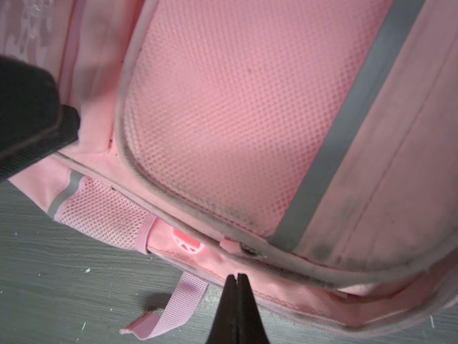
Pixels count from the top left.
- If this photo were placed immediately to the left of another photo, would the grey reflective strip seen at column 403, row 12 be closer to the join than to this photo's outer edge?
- Yes.
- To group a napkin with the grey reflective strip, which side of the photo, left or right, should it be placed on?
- Right.
